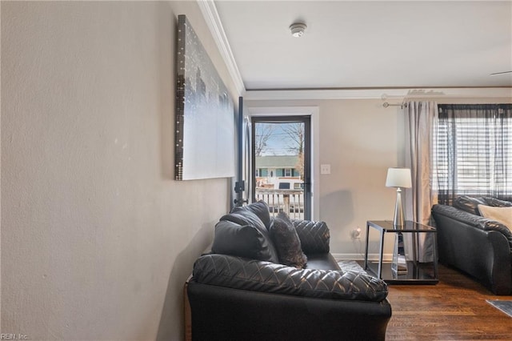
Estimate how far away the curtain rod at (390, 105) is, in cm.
369.1
